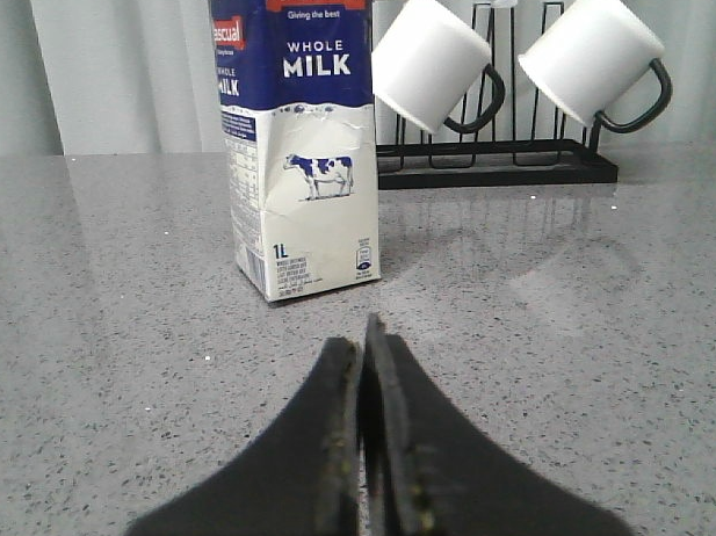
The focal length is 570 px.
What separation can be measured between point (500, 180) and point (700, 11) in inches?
13.83

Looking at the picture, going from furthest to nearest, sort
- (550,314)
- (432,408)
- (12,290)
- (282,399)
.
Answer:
(12,290) → (550,314) → (282,399) → (432,408)

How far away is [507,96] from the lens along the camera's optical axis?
25.07 inches

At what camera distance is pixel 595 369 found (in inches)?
10.63

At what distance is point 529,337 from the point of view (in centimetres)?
29.8

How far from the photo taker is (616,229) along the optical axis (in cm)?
43.2

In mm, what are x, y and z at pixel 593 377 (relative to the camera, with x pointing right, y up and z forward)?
(108, -50, 264)

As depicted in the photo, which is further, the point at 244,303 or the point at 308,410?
the point at 244,303

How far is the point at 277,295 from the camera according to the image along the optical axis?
331 millimetres

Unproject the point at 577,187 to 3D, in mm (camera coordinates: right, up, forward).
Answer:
(206, 76, 533)

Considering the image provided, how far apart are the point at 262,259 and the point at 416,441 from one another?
256mm

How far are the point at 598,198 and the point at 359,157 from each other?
0.911 ft

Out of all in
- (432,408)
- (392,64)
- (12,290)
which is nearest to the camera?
(432,408)

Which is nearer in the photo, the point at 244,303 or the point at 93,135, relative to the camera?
the point at 244,303

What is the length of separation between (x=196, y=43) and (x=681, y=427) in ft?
2.035

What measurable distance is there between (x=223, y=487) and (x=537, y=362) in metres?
0.235

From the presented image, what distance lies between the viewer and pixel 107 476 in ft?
0.723

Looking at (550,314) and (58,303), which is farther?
(58,303)

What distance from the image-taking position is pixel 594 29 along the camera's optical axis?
1.493 ft

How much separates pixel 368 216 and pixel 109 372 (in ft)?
0.526

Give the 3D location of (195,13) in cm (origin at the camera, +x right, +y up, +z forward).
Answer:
(-18.4, 28.9, 64.0)

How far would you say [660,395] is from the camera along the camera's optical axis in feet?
0.825

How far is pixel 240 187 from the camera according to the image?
330mm
